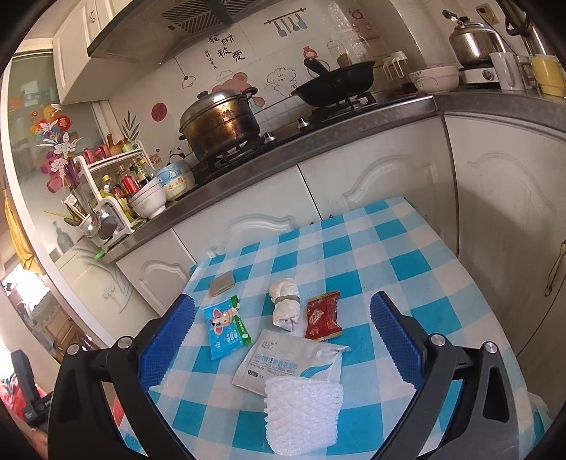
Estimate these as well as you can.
How much more remote from the camera is the point at (304, 91) than the point at (228, 324)?
23.0 cm farther.

Of the two, the point at (420, 292) and the point at (315, 211), which is closest to the camera?
The closer one is the point at (420, 292).

Of the two, the point at (157, 342) and the point at (425, 134), which one is farther back?
The point at (425, 134) is further.

Measure the point at (249, 325) to the point at (420, 292), straight line.
Estimated: 27.0 cm.

